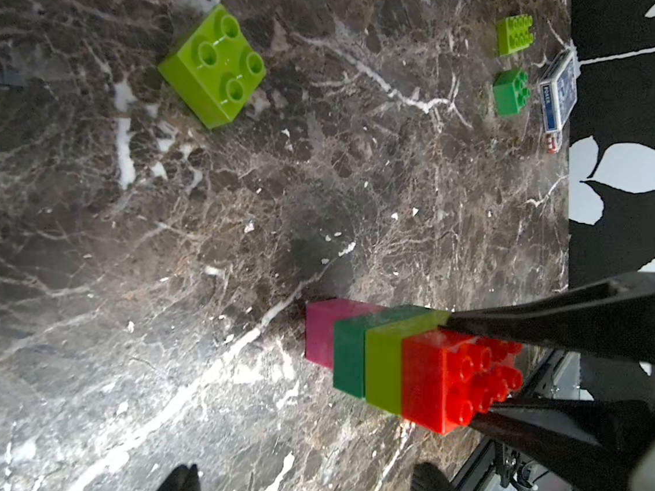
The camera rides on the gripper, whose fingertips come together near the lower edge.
Relative to the jaws, the side-to-side position of the green brick seen at (x=213, y=68) is 3.3 centimeters left.
Relative to the gripper, the dark green block seen at (x=348, y=377) is on the right.
Viewed through the wrist-mounted camera, the green brick seen at (x=213, y=68) is displaced vertically from the gripper's boresight by 8.1 centimeters up.
